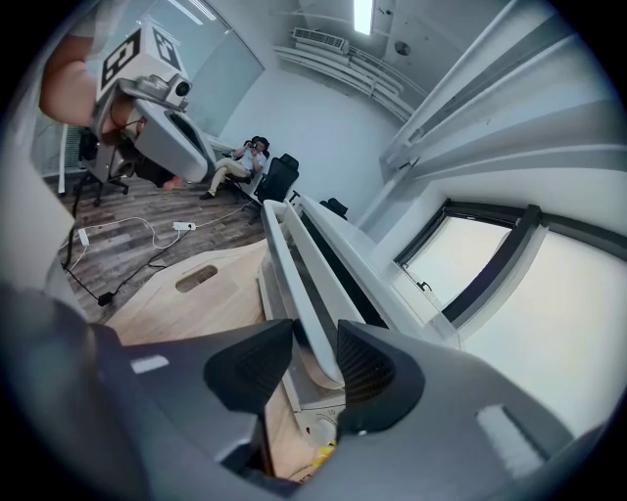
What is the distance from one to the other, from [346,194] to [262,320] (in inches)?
91.33

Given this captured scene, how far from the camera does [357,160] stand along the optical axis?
2.116 m

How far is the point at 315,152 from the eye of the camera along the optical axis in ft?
7.106

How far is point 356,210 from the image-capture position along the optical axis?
92.06 inches

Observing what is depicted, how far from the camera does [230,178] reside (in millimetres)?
2011

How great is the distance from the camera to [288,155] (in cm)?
213.1

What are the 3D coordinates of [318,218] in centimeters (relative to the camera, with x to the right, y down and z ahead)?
(0.5, -5.1, 25.0)

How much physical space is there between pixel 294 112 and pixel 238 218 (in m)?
2.048

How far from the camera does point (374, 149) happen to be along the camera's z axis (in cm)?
201.5

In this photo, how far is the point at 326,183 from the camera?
7.516ft

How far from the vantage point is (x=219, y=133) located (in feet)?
7.022

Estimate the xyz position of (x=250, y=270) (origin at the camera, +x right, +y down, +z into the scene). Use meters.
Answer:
(-0.198, 0.068, 0.421)

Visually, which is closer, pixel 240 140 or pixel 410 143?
pixel 410 143

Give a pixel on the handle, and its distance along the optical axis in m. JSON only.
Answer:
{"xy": [299, 284], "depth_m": 0.125}

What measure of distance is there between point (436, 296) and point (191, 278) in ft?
4.122

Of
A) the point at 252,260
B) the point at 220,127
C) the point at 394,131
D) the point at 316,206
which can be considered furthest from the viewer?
the point at 220,127

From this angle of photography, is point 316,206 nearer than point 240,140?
Yes

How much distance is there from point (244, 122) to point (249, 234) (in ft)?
7.311
